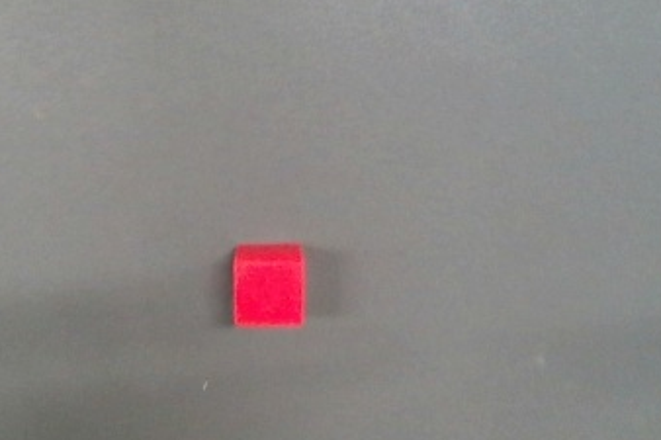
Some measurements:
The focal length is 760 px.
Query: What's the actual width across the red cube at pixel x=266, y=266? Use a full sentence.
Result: The width across the red cube at pixel x=266, y=266 works out to 3.7 cm.
